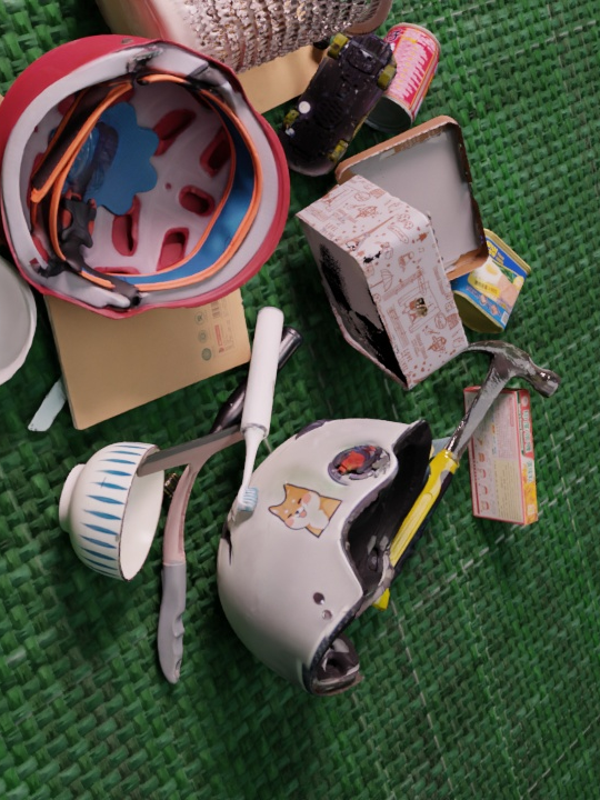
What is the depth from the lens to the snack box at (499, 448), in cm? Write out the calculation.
Edge pixels: (506, 388), (516, 525)
Real size across the line of sight ≈ 15.8 cm
Size in pixels = √((516 - 506)² + (525 - 388)²) = 137 px
Focal length ≈ 1020 px
Distance = focal length · real size / size in pixels = 1020 · 15.8 / 137 = 117.6 cm
